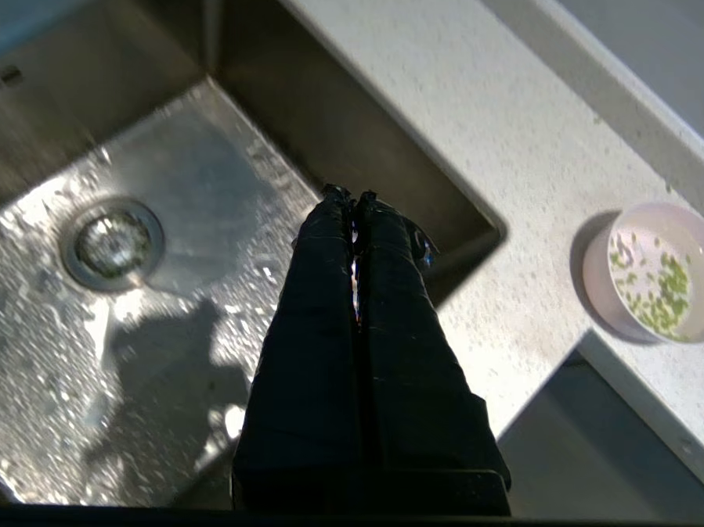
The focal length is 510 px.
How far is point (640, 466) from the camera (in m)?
0.523
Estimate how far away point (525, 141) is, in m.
0.479
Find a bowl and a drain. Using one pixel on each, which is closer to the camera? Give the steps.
Bowl: at (662, 279), depth: about 44.5 cm
Drain: at (112, 236), depth: about 60.9 cm
Depths: 44.5 < 60.9
Closer: bowl
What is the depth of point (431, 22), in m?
0.501
